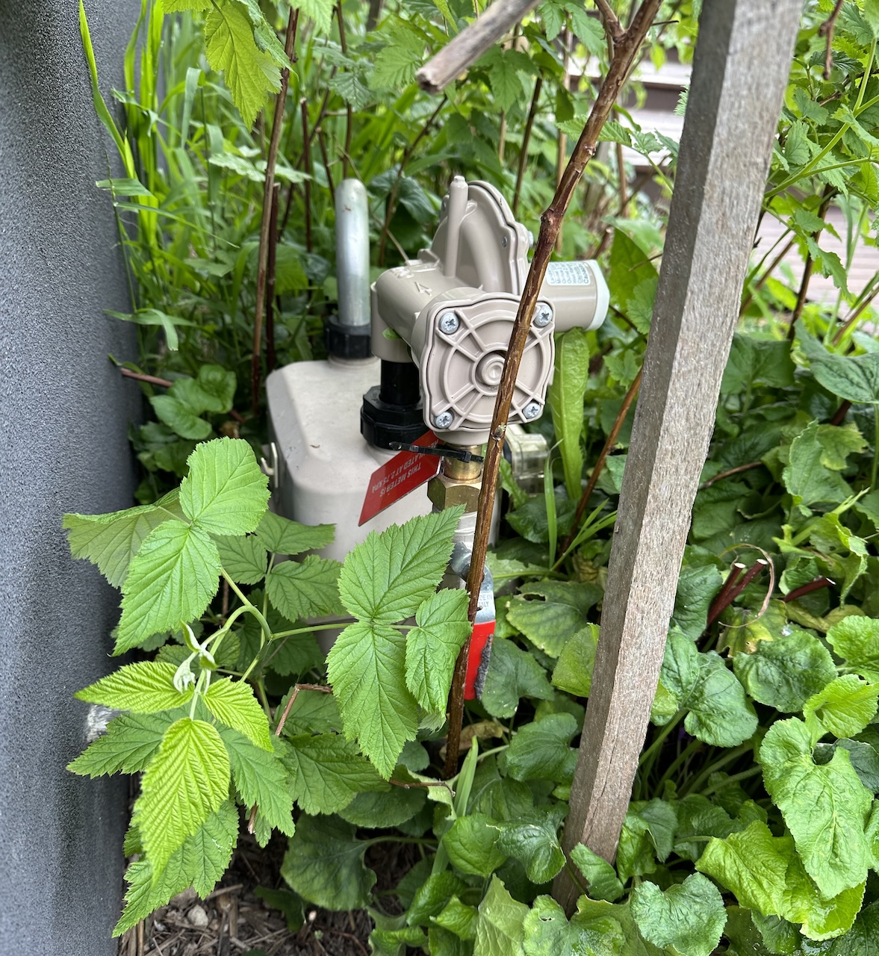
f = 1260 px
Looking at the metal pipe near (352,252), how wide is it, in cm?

3.0

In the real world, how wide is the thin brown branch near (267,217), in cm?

0.8

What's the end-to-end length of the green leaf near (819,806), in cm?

12.1

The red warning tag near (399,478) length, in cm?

8.7

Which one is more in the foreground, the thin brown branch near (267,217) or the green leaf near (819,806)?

green leaf

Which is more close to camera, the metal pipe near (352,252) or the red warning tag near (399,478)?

red warning tag

